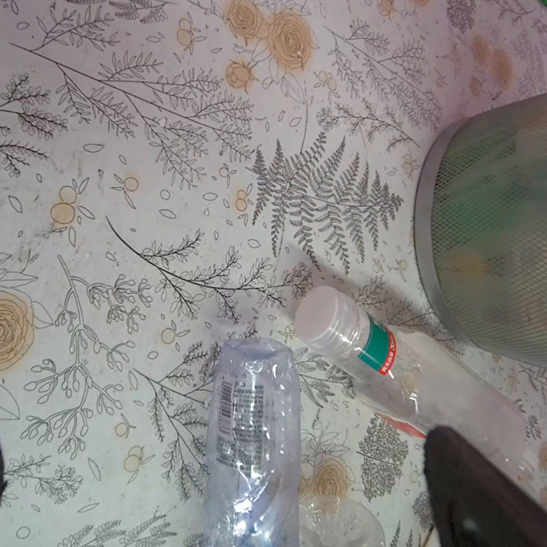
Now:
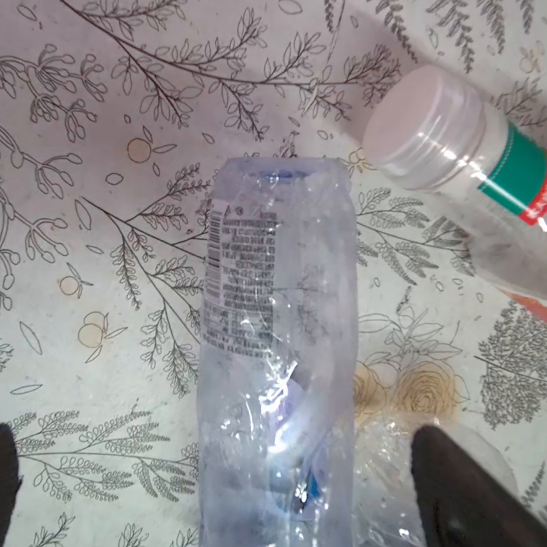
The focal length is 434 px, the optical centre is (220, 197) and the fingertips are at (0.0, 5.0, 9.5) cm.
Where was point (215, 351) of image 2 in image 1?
[228, 469]
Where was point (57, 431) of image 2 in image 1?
[106, 536]
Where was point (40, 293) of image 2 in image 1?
[103, 436]
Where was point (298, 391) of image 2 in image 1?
[273, 491]
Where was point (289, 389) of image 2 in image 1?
[269, 491]
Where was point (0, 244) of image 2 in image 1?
[81, 405]
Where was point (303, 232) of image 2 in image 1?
[274, 393]
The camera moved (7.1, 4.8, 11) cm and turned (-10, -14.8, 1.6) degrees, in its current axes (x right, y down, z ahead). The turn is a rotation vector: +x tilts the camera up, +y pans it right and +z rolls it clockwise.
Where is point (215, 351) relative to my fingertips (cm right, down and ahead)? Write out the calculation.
Same point in image 1: (228, 469)
Lens distortion: small
With the camera's turn undone = (228, 469) rotated by (10, 14.8, -1.6) degrees = (344, 379)
Disparity in x = 344 - 215 = 129 px
Pixels from centre = 344 - 220 = 124 px
Depth = (focal length * move right - pixels from centre * move ahead) / disparity = (434 * 7.1 - 124 * 11) / 129 = (3081.4 - 1364) / 129 = 1717.4 / 129 = 13.3 cm
Right of the camera ≈ -0.2 cm
Down from the camera ≈ 4.4 cm
From the fingertips = (right, down, depth) - fingertips = (-0.2, 4.4, 13.3) - (0.0, 5.0, 9.5) = (-0.2, -0.6, 3.8) cm
If I closed now, would that point be between the fingertips? no
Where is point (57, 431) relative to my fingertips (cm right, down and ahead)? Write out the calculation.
Same point in image 1: (106, 536)
Lens distortion: small
With the camera's turn undone = (106, 536) rotated by (10, 14.8, -1.6) degrees = (234, 421)
Disparity in x = 234 - 57 = 177 px
Pixels from centre = 234 - 220 = 14 px
Depth = (focal length * move right - pixels from centre * move ahead) / disparity = (434 * 7.1 - 14 * 11) / 177 = (3081.4 - 154) / 177 = 2927.4 / 177 = 16.5 cm
Right of the camera ≈ -6.2 cm
Down from the camera ≈ 8.2 cm
From the fingertips = (right, down, depth) - fingertips = (-6.2, 8.2, 16.5) - (0.0, 5.0, 9.5) = (-6.2, 3.2, 7.0) cm
If I closed now, would that point be between the fingertips? no
